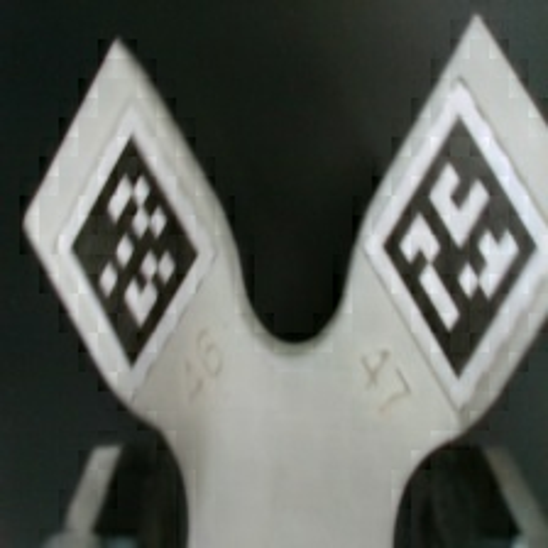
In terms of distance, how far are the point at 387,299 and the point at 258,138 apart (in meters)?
0.056

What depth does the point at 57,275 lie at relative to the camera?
84 millimetres

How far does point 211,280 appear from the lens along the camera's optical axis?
8.1 centimetres

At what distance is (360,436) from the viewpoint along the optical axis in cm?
7.6

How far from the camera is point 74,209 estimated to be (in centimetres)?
8.4

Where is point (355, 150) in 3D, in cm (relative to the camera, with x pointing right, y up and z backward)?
(2.3, 2.0, -11.4)

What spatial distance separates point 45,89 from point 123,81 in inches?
2.36

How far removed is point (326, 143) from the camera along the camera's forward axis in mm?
115

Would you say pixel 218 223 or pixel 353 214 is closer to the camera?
pixel 218 223

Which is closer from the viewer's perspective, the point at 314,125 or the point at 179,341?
the point at 179,341

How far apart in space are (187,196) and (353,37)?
0.198ft

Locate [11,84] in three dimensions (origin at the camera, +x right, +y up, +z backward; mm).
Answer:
(-87, 34, -126)

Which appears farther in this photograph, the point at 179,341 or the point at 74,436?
the point at 74,436

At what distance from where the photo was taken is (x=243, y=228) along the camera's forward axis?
0.386 feet

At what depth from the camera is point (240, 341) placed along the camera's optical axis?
8.0 cm

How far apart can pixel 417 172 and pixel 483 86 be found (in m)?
0.015

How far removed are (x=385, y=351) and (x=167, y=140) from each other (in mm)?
51

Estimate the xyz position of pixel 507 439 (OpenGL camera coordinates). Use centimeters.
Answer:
(6.5, -2.7, -11.0)

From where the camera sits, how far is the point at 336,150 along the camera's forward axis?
0.115 m

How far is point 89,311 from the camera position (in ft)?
0.273
